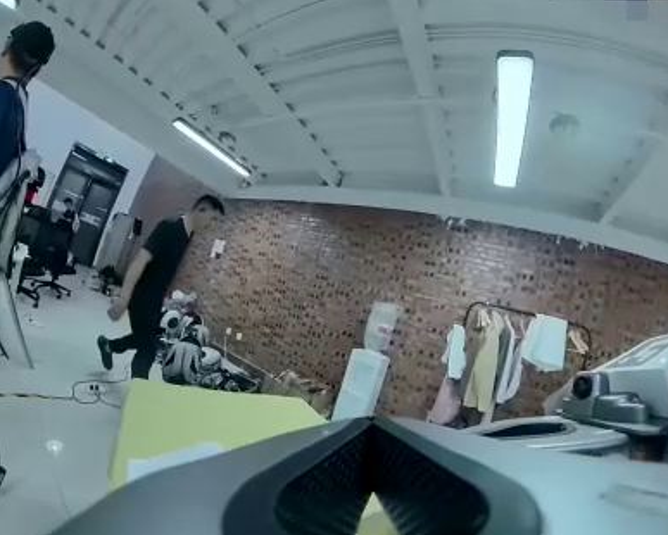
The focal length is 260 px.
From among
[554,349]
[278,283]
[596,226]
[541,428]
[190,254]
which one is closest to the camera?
[541,428]

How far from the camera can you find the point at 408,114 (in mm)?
2137

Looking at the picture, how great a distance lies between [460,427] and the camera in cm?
164.3

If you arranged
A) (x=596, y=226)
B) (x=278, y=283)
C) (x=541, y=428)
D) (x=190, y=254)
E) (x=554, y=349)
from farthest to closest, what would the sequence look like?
(x=190, y=254) > (x=278, y=283) > (x=596, y=226) > (x=554, y=349) > (x=541, y=428)

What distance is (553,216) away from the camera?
83.52 inches

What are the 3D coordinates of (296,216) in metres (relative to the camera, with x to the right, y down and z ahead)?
(-0.538, -0.722, 3.689)

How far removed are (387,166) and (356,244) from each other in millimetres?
1021

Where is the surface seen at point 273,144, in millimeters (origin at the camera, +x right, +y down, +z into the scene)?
(-815, -1642, 3340)

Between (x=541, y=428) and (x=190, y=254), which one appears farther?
(x=190, y=254)

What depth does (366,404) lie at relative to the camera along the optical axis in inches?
84.44

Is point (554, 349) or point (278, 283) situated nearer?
point (554, 349)

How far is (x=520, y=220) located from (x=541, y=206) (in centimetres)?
29.1

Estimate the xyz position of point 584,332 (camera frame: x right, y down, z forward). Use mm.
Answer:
(1908, 460, 1441)

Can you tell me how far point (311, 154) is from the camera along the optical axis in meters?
3.108

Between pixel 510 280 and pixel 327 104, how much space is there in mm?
2436

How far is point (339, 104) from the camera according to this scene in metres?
2.288

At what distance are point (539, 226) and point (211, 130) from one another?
13.785 ft

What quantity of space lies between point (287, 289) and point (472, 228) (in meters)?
2.308

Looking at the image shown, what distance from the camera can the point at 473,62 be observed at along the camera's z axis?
138.5 centimetres

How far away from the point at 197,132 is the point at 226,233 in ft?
6.192

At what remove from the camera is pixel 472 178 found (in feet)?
8.571

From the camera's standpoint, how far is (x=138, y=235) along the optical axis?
5879mm

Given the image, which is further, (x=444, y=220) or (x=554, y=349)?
(x=444, y=220)
